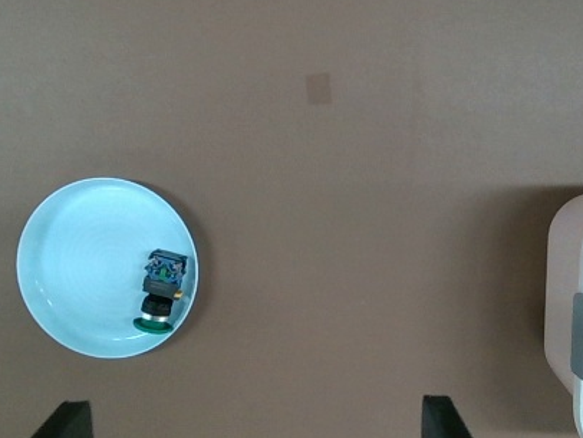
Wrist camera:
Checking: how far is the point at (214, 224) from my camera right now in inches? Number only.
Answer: 22.3
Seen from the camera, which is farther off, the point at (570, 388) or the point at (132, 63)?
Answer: point at (132, 63)
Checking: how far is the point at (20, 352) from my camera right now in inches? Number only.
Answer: 23.4
